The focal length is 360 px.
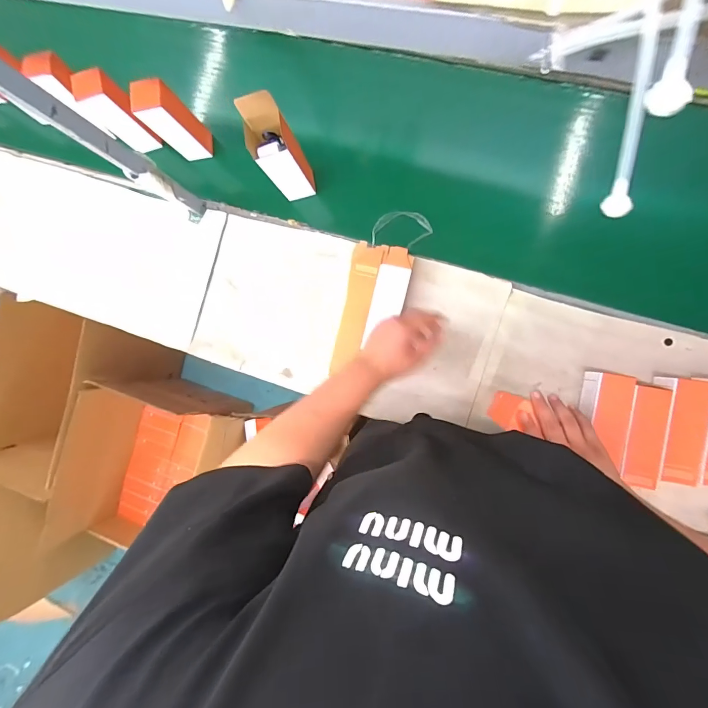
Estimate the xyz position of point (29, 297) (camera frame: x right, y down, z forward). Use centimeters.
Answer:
(-82.8, -14.4, 92.4)

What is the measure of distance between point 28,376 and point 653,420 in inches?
79.97

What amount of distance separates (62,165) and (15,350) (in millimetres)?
866

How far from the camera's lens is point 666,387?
2.007 ft

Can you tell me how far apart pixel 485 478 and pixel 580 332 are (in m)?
0.489

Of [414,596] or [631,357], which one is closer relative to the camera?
[414,596]

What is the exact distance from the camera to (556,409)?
21.15 inches

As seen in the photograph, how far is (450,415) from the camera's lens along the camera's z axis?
74.2cm

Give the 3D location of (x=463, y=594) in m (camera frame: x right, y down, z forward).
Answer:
(0.060, 0.131, 0.197)

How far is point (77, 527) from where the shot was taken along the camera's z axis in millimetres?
1340

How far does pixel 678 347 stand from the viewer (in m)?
0.657

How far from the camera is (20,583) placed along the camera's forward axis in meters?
1.255

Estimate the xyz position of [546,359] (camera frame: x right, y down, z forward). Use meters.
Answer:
(0.373, 0.011, 0.701)

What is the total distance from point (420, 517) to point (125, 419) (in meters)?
1.526

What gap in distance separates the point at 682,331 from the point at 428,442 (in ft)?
1.942

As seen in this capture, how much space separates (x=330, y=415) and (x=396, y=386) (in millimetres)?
307

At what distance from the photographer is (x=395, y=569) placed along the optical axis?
0.684 feet

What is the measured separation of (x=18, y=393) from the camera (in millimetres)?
1455

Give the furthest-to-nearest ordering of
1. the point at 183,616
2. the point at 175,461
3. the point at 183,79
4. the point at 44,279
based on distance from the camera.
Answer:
the point at 175,461, the point at 183,79, the point at 44,279, the point at 183,616

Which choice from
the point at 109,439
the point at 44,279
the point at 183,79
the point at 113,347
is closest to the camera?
the point at 44,279

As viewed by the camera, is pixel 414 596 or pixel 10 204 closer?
pixel 414 596

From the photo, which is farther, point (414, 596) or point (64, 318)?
point (64, 318)

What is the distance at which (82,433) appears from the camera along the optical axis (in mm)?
1239
